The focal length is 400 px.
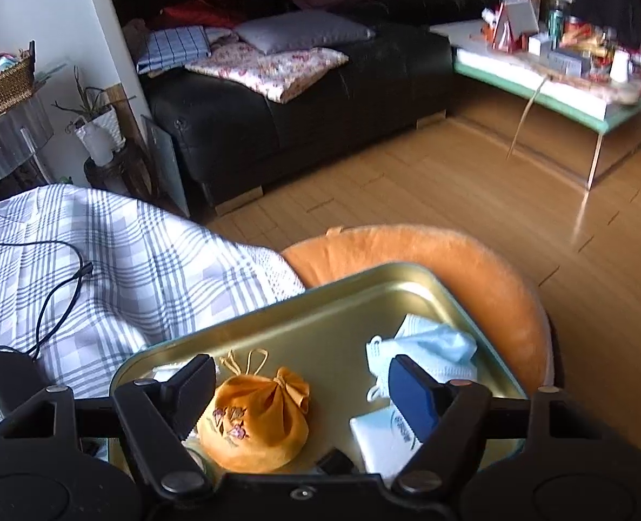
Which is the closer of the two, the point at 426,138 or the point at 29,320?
the point at 29,320

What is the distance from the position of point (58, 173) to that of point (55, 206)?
1.846 feet

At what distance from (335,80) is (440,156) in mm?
420

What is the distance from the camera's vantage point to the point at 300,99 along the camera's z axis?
1028 mm

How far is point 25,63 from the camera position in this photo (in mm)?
618

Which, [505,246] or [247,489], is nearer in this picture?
[247,489]

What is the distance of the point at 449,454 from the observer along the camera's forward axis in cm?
6.4

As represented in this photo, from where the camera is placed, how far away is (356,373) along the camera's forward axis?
312mm

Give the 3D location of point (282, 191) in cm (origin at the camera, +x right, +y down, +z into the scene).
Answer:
(-11.2, -20.8, 120.3)

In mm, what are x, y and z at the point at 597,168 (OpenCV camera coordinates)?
(888, -297, 1051)

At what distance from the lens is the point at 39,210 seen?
1.991 ft

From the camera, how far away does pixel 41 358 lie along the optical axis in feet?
1.166

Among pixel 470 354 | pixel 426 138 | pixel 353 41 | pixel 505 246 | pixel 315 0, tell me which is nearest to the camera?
pixel 470 354

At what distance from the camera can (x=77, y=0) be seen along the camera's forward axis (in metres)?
0.840

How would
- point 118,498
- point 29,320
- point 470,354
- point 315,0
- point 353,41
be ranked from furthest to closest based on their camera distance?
point 315,0 → point 353,41 → point 29,320 → point 470,354 → point 118,498

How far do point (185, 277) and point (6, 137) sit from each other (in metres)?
0.696

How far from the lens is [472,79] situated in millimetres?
1467

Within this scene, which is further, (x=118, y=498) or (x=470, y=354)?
(x=470, y=354)

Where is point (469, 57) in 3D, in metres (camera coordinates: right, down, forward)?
(0.514, -0.694, 1.194)

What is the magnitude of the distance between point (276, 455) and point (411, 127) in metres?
1.342

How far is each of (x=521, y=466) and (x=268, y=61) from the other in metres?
1.145

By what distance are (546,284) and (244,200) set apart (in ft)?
2.762

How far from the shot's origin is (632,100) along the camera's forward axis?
83.0 cm
